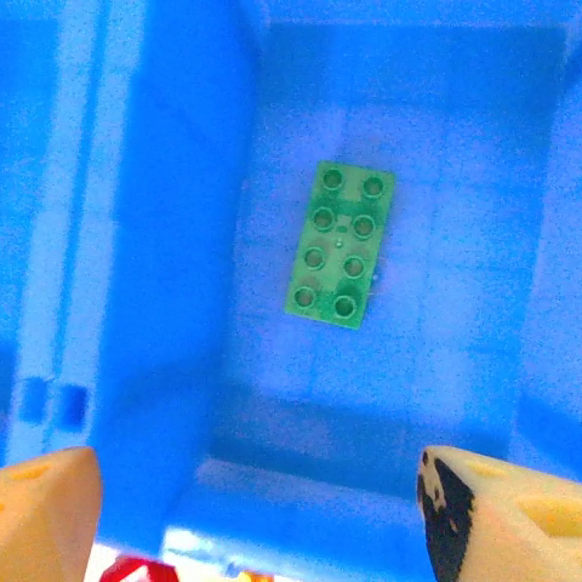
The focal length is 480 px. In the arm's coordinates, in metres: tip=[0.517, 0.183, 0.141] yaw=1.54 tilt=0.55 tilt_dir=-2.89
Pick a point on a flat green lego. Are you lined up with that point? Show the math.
Flat green lego: pixel (341, 244)
Where the gripper would land: (303, 388)
Error right in the picture ≈ 0.017 m
Error up in the picture ≈ 0.061 m
Picture right, in the arm's axes = (cos(yaw), sin(yaw)) = (cos(1.54), sin(1.54)) = (0.031, 1.000)
Picture up, in the arm's axes = (-sin(yaw), cos(yaw)) = (-1.000, 0.031)
Move = error right × picture right + error up × picture up = 0.017 × (0.031, 1.000) + 0.061 × (-1.000, 0.031) = (-0.060, 0.019) m
Target = tip + move = (0.517, 0.183) + (-0.060, 0.019) = (0.457, 0.202) m
Length of the move = √((-0.060)² + 0.019²) = 0.063 m
Lined up (within 0.02 m)? 0.063 ≥ 0.02, so no
